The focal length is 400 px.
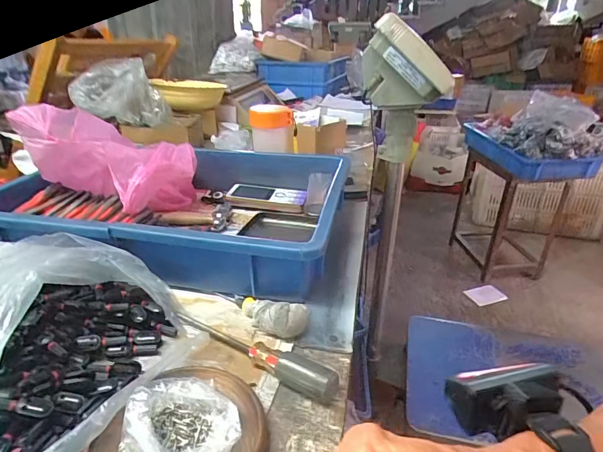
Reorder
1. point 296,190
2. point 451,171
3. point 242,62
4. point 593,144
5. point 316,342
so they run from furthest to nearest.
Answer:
point 451,171, point 242,62, point 593,144, point 296,190, point 316,342

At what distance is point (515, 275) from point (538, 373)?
147.9cm

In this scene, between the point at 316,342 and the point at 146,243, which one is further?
the point at 146,243

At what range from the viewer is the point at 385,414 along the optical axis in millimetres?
1042

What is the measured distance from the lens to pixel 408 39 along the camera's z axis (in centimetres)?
63.5

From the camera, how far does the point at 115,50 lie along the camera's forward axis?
1.18 m

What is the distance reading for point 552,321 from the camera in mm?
1381

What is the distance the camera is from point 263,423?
0.917ft

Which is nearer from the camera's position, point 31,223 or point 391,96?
point 31,223

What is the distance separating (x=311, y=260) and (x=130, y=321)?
175 mm

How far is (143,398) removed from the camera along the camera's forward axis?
267mm

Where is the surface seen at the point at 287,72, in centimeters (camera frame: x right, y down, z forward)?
(-5.0, -56.9, 149.2)

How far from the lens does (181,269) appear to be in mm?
427

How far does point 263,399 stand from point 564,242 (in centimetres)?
178.9

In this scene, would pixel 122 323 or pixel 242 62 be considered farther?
pixel 242 62

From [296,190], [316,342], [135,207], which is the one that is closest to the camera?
[316,342]

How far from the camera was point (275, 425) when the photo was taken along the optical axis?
0.973ft

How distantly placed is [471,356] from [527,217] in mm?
1108

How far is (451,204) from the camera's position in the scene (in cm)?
220.8

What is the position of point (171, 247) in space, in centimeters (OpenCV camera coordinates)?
(-12.9, 2.2, 40.2)

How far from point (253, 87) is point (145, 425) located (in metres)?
1.22

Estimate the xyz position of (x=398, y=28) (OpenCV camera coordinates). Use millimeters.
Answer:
(147, -300, 610)

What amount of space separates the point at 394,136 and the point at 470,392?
1.986 ft
